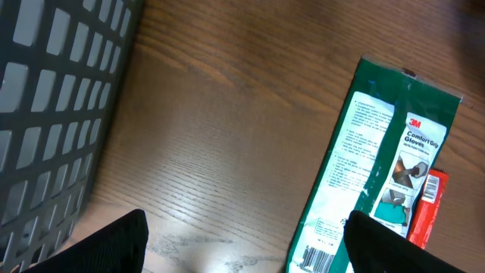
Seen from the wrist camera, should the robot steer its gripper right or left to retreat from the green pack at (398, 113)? left
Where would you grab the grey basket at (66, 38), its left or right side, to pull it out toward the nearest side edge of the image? left
